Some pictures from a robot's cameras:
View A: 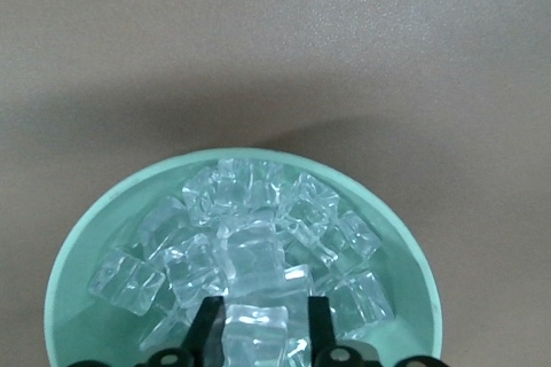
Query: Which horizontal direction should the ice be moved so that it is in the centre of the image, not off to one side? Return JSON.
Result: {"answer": "right"}
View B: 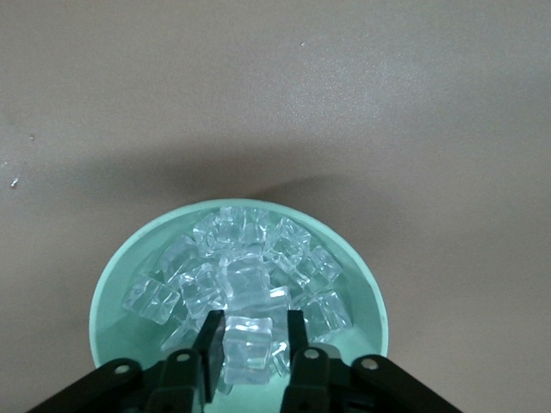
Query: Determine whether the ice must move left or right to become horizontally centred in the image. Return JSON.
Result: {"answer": "right"}
